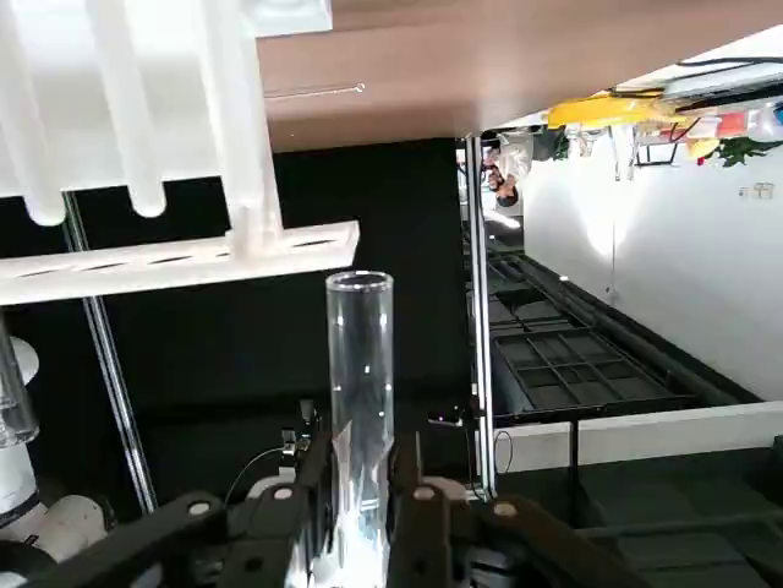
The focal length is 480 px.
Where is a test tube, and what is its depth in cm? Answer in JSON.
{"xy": [357, 294], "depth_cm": 12.9}
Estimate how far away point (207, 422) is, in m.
1.539
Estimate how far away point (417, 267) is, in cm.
143.5
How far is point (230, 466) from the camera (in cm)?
158.4
